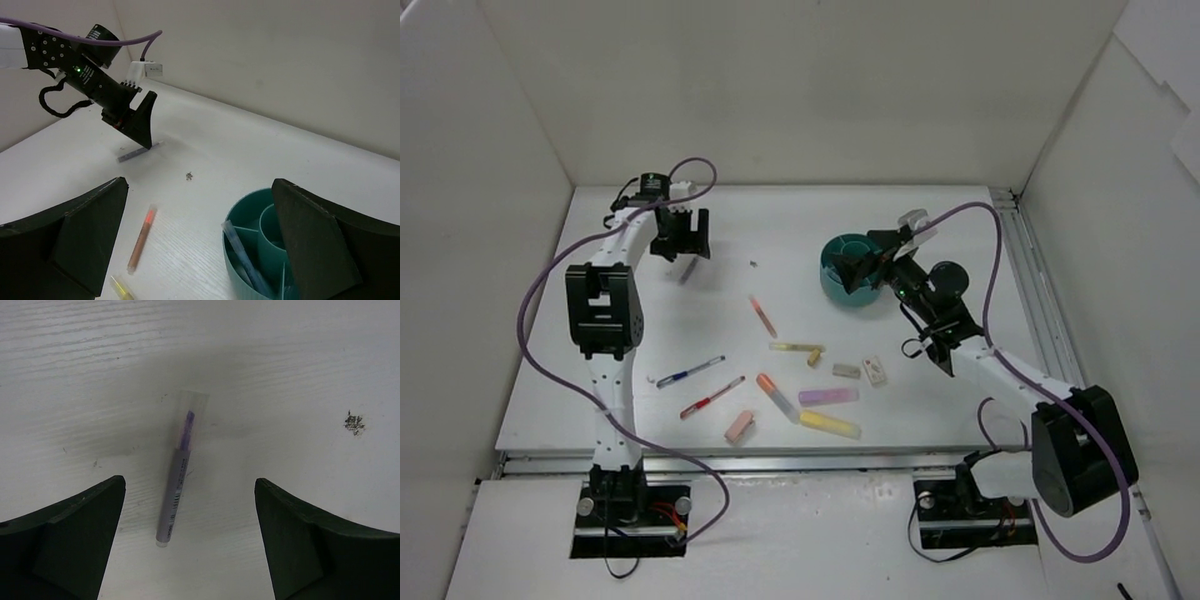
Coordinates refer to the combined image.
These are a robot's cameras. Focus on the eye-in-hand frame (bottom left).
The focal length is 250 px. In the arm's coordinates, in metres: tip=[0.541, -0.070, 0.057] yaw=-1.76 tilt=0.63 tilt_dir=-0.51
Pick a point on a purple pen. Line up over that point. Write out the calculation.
Purple pen: pixel (175, 487)
Spot straight below the gripper: (182, 468)
Offset right in the image ≈ -0.005 m
Offset up in the image ≈ -0.014 m
Image right, in the arm's axes = (cos(yaw), sin(yaw)) = (cos(-1.76), sin(-1.76)) = (-0.188, -0.982)
Image up, in the arm's axes = (-sin(yaw), cos(yaw)) = (0.982, -0.188)
Move = offset right × image right + offset up × image up = -0.005 × (-0.188, -0.982) + (-0.014) × (0.982, -0.188) = (-0.013, 0.008) m
New position = tip + move = (0.541, -0.070) + (-0.013, 0.008) = (0.528, -0.062) m
Distance to move = √((-0.013)² + 0.008²) = 0.015 m
Lined up before the move (within 0.02 m)? 0.015 < 0.02, so yes
